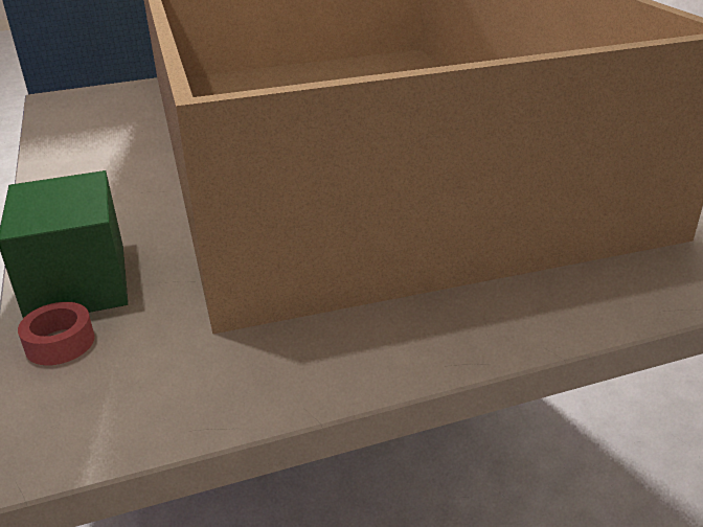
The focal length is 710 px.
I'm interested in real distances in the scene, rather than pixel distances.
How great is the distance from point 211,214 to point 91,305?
0.14 meters

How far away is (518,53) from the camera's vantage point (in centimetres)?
79.6

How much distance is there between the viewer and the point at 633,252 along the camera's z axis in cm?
58.5

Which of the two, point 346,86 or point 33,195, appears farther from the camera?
point 33,195

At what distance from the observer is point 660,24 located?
1.883ft

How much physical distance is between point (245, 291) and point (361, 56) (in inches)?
25.38

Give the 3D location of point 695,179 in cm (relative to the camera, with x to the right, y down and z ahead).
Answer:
(26.8, -6.6, 56.3)

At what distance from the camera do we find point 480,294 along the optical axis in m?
0.54

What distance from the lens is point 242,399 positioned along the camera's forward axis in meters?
0.45

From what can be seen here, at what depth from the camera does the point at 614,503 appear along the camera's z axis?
1.38 metres

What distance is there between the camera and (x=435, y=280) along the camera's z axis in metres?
0.54

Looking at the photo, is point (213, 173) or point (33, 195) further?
point (33, 195)

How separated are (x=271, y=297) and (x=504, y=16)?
489 millimetres

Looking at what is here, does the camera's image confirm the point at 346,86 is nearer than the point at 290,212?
Yes

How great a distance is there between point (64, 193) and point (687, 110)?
18.43 inches

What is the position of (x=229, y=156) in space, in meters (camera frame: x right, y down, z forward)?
(-0.076, -0.067, 0.440)

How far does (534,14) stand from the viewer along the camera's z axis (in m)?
0.75

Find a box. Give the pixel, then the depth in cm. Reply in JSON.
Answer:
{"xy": [63, 243], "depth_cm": 49.5}
